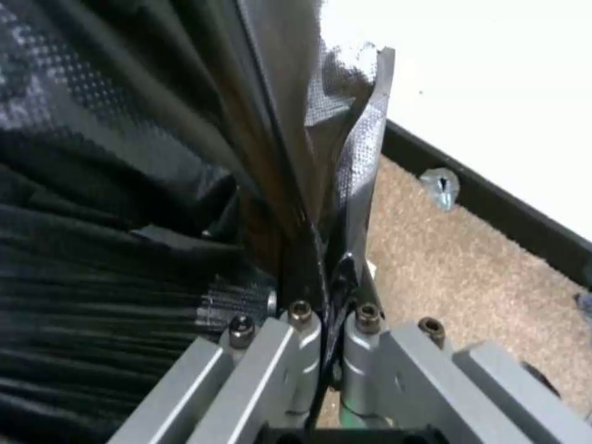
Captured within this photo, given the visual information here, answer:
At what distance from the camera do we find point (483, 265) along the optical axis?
0.45 metres

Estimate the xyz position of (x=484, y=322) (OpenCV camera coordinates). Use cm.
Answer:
(26.2, 10.5, 41.6)

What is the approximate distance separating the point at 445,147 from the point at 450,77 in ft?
0.30

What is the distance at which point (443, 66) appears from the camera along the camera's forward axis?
1.230 ft

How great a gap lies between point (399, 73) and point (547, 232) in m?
0.27

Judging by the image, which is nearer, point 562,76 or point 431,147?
point 562,76

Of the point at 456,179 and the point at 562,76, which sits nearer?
the point at 562,76

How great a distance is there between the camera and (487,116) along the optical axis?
378mm

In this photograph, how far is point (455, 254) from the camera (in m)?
0.45

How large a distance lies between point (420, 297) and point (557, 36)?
0.883 ft

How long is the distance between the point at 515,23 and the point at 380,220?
243 mm

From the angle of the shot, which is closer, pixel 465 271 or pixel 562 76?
pixel 562 76

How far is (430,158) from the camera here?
0.47 meters

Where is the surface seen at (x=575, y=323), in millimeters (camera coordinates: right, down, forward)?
(391, 106, 418)

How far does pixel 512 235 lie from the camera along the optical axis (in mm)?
456

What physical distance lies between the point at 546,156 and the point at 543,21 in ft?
0.43

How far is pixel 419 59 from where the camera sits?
38.7 centimetres

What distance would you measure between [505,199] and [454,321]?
155 millimetres

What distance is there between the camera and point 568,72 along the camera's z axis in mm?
301

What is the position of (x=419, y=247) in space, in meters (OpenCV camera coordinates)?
(0.186, 0.028, 0.455)

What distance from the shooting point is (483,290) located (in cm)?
43.3
